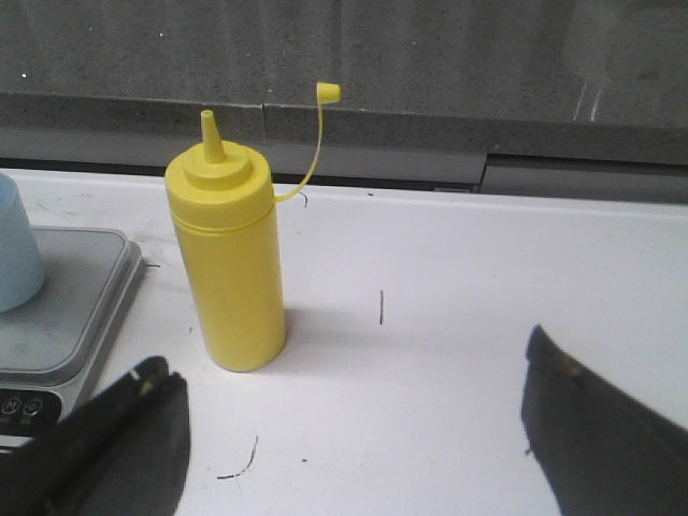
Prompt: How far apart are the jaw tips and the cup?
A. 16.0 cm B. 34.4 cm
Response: B

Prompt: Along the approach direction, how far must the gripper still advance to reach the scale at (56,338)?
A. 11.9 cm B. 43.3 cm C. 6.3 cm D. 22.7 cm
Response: D

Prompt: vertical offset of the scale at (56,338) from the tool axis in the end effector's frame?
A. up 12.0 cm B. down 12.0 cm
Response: B

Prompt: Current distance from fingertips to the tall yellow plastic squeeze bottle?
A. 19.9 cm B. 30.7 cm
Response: A

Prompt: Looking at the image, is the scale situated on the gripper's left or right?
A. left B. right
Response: A

